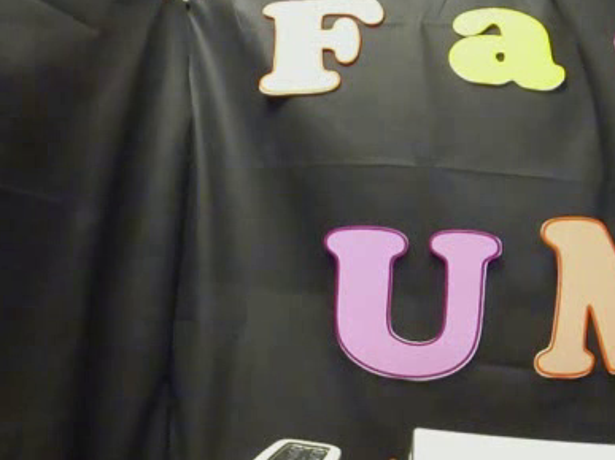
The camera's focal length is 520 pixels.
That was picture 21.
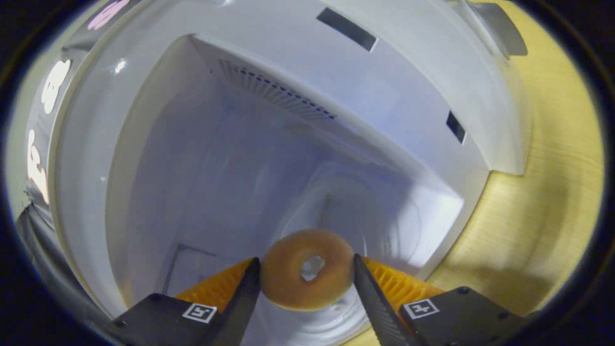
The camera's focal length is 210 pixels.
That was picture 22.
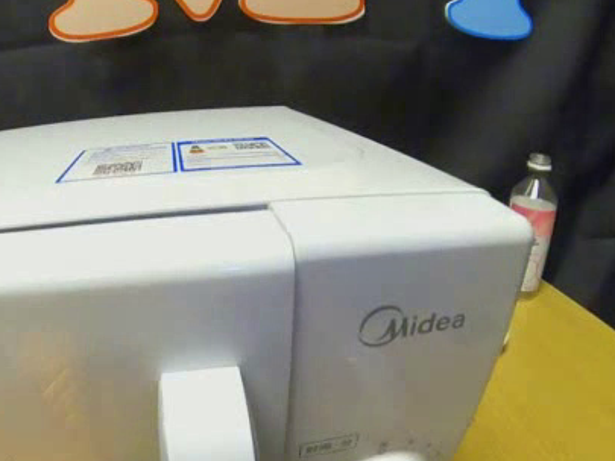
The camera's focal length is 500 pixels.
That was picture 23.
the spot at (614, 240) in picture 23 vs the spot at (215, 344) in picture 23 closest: the spot at (215, 344) in picture 23
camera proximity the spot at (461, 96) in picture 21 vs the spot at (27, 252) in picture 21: the spot at (27, 252) in picture 21
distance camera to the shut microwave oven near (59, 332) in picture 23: 94 mm
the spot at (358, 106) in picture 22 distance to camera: 64 mm
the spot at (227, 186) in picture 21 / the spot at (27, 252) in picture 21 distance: 506 mm
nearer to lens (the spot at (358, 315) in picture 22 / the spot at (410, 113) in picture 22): the spot at (410, 113) in picture 22
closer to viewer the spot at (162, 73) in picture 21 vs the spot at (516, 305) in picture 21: the spot at (516, 305) in picture 21
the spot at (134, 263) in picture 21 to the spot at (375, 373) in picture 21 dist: 501 mm
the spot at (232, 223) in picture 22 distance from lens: 285 mm
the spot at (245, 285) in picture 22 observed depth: 89 mm
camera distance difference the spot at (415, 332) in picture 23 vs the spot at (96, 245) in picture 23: 23 mm
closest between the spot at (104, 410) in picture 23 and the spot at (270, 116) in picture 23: the spot at (104, 410) in picture 23
